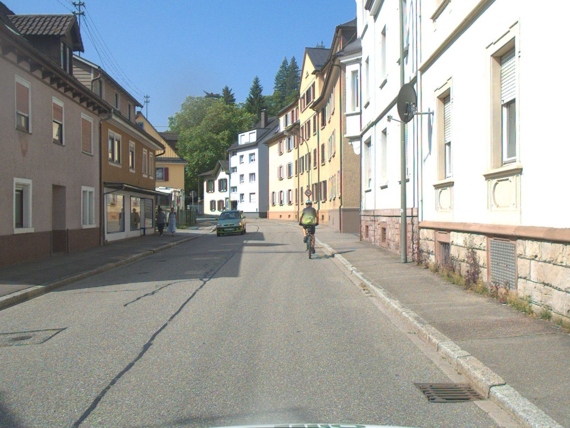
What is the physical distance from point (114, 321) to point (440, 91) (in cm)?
815

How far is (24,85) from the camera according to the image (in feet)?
53.0

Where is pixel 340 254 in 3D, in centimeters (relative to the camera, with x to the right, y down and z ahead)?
(171, 121, 1789)

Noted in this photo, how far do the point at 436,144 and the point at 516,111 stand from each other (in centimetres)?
388

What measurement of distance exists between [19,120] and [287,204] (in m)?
49.7

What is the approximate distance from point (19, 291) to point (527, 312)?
9147 mm

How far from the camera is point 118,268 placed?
1730 cm

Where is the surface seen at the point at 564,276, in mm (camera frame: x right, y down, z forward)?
(3254, 698, 6689)

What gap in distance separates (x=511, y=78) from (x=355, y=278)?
568 cm

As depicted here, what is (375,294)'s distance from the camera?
10501 mm

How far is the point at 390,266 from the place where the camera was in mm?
13791

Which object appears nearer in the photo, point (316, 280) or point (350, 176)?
point (316, 280)

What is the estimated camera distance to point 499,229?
8.73 metres

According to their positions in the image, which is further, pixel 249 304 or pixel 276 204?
pixel 276 204

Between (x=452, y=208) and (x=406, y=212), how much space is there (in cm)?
327

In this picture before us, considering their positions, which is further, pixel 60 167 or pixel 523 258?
pixel 60 167

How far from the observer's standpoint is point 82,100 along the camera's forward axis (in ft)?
69.4

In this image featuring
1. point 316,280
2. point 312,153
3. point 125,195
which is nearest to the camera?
point 316,280

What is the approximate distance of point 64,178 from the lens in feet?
63.6

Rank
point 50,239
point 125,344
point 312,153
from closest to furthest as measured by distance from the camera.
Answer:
point 125,344, point 50,239, point 312,153

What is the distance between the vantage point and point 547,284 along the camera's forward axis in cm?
729

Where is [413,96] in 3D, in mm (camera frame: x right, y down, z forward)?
(2921, -2545, 13059)

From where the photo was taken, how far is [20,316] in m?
9.30
